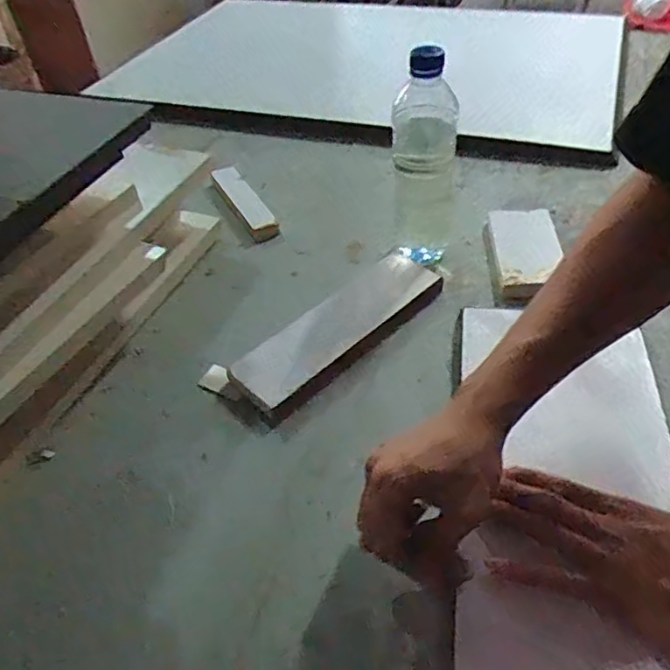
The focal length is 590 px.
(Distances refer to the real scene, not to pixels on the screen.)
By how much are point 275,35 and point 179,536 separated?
56.0 cm

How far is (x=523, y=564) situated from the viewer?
0.398 m

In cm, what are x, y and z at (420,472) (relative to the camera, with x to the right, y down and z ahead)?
(5.4, 8.7, 37.1)

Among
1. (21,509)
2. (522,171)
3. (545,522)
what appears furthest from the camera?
(522,171)

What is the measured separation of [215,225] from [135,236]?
13.7 cm

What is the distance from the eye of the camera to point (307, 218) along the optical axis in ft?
2.494

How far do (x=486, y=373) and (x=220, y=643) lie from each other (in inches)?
10.21

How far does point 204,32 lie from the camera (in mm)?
728

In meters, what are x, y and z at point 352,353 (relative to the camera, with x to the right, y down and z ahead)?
(0.016, 0.018, 0.559)

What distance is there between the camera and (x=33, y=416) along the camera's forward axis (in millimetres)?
506

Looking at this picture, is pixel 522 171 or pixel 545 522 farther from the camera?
pixel 522 171

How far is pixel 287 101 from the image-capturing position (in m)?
0.841

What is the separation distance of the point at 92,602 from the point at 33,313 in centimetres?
23.9

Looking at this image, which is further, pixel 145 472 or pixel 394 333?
pixel 394 333

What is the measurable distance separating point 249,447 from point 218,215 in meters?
0.325

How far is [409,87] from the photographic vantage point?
555mm

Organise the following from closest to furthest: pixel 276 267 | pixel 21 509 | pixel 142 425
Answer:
pixel 21 509, pixel 142 425, pixel 276 267

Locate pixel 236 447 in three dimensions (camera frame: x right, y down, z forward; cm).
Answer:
(-8.6, 9.8, 51.6)

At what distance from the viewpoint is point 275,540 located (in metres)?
0.458

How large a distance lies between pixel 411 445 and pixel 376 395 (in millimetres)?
168

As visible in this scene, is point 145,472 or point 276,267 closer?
point 145,472

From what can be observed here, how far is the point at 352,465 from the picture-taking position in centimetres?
50.4

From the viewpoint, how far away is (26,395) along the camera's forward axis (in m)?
0.498
